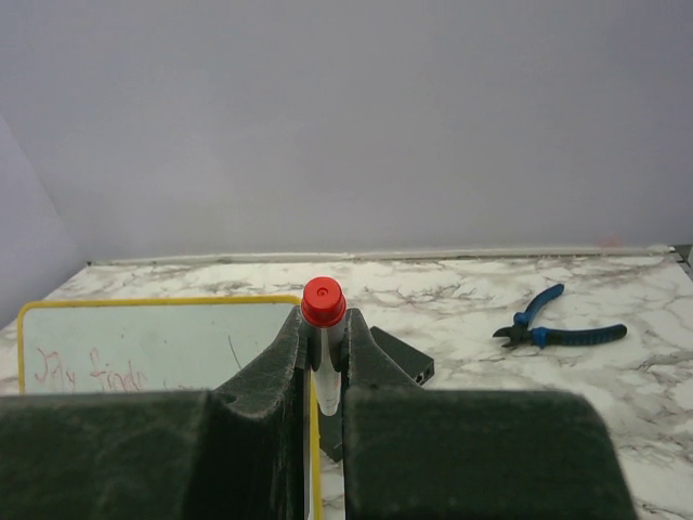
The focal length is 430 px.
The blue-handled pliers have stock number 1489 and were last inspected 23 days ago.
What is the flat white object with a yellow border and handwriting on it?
It looks like a small whiteboard with red writing on it.

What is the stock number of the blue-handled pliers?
The stock number of the blue-handled pliers is 1489.

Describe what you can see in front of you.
Your dark gripper fingers are around a whitish object with a red top, above a white marble-patterned surface. A yellow-edged whiteboard with red writing lies on the left, and blue-handled cutting pliers lie on the right. A dark object is partly hidden behind your fingers, and a plain pale wall is in the background.

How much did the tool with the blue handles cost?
Can't tell from the photo.

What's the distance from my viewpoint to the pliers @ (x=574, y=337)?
about 50 cm

